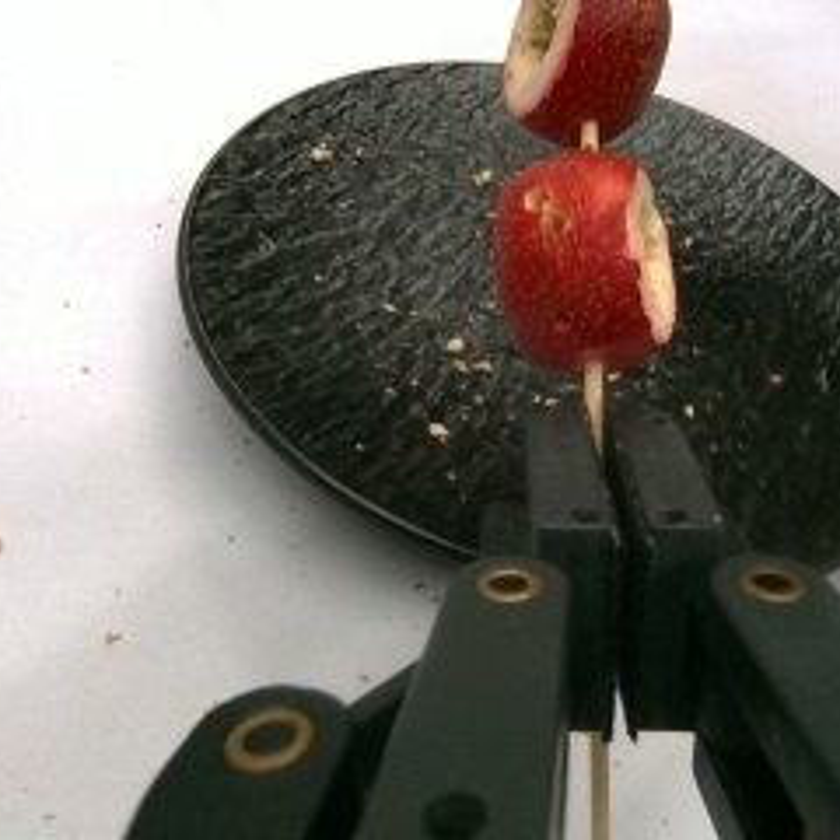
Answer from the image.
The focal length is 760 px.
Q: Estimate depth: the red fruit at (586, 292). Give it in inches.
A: 4in
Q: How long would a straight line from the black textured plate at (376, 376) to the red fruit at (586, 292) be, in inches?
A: 4in
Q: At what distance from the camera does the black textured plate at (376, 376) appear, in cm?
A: 18cm
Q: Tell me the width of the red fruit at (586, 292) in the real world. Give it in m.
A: 0.02m
